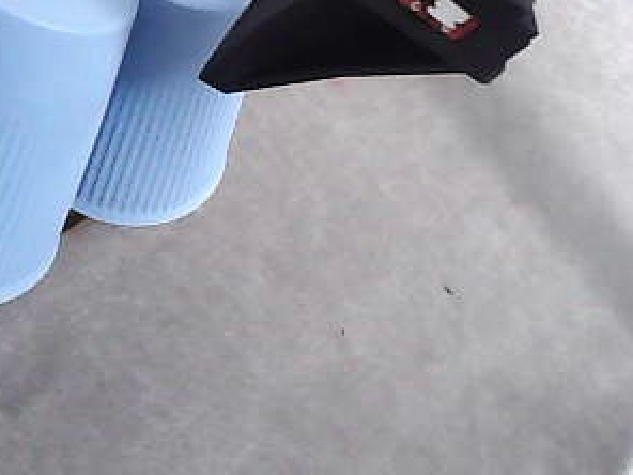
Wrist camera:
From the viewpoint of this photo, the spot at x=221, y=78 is 275 mm away.
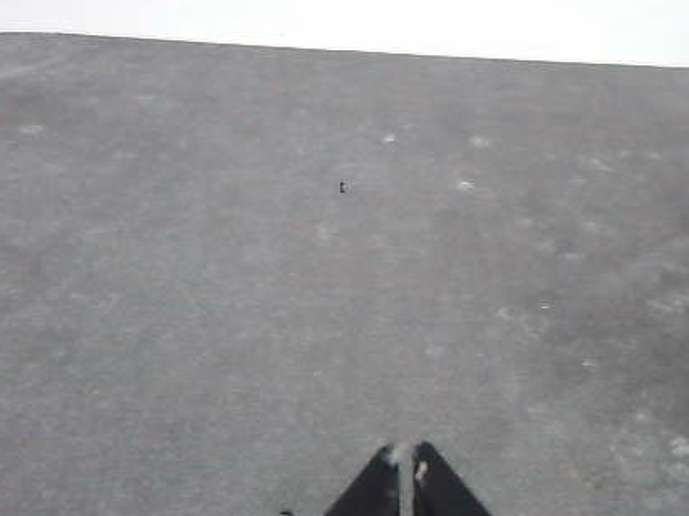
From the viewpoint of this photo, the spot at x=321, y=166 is 496 mm away.
